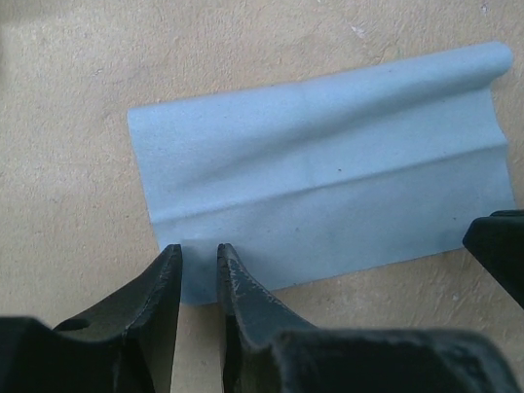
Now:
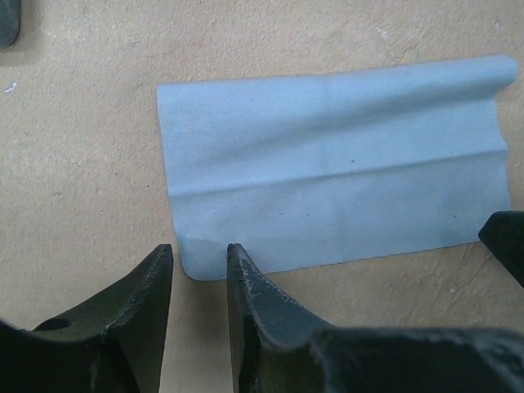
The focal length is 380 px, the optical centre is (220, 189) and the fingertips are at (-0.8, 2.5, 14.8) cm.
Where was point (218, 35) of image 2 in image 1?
[183, 52]
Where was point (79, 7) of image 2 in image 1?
[37, 38]
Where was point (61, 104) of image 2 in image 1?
[31, 141]
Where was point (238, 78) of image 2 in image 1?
[208, 95]
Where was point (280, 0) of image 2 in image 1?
[244, 8]
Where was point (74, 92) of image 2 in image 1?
[43, 127]
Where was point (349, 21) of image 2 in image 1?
[321, 23]
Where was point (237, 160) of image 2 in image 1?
[217, 180]
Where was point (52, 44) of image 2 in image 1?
[14, 80]
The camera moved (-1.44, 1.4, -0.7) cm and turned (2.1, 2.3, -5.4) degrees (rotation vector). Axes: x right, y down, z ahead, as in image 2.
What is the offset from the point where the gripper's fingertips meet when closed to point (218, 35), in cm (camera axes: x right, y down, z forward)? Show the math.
Match in image 1: (183, 52)
Lens distortion: small
Corrected for the turn = (183, 52) rotated by (-2.1, -2.3, 5.4) degrees = (180, 63)
Parallax in x = 180 - 218 = -38 px
Pixels from centre = 180 - 220 = -40 px
Depth = (focal length * move right - pixels from centre * move ahead) / parallax = (380 * (-1.44) - (-40) * (-0.7)) / (-38) = (-547.2 - 28) / (-38) = -575.2 / (-38) = 15.1 cm
Right of the camera = (x - centre x) * depth / focal length = (218 - 220) * 15.1 / 380 = -0.1 cm
Down from the camera = (y - centre y) * depth / focal length = (35 - 189) * 15.1 / 380 = -6.1 cm
From the fingertips = (right, down, depth) - fingertips = (-0.1, -6.1, 15.1) - (-0.8, 2.5, 14.8) = (0.7, -8.6, 0.3) cm
Would closing now pinch that exact spot? no
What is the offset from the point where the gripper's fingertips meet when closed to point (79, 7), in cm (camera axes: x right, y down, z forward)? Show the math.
Match in image 1: (37, 38)
Lens distortion: small
Corrected for the turn = (37, 38) rotated by (-2.1, -2.3, 5.4) degrees = (35, 34)
Parallax in x = 35 - 79 = -44 px
Pixels from centre = 35 - 220 = -185 px
Depth = (focal length * move right - pixels from centre * move ahead) / parallax = (380 * (-1.44) - (-185) * (-0.7)) / (-44) = (-547.2 - 129.5) / (-44) = -676.7 / (-44) = 15.4 cm
Right of the camera: about -5.8 cm
Down from the camera: about -7.5 cm
From the fingertips = (right, down, depth) - fingertips = (-5.8, -7.5, 15.4) - (-0.8, 2.5, 14.8) = (-5.0, -10.0, 0.6) cm
Would closing now pinch that exact spot? no
